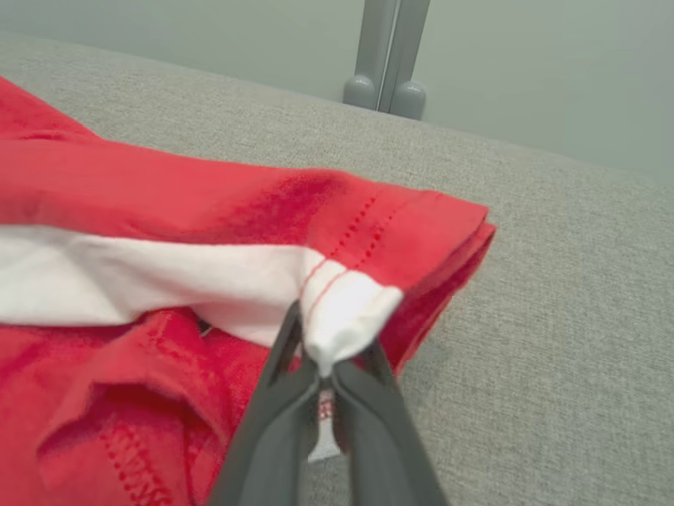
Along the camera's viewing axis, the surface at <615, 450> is 16cm out.
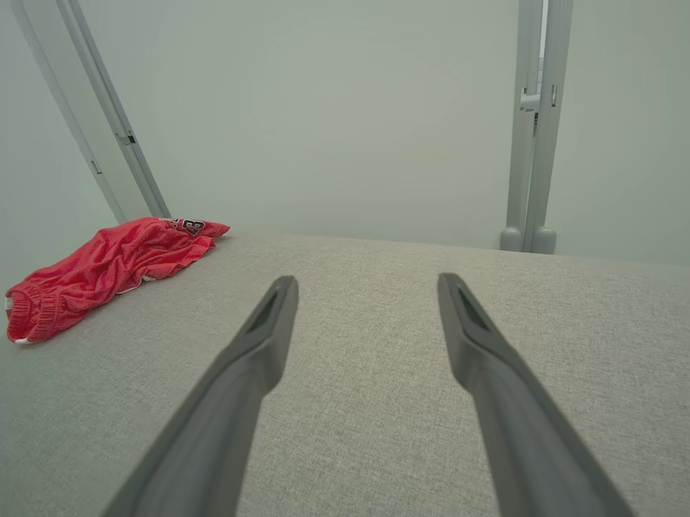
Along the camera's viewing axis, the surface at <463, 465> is 20cm out.
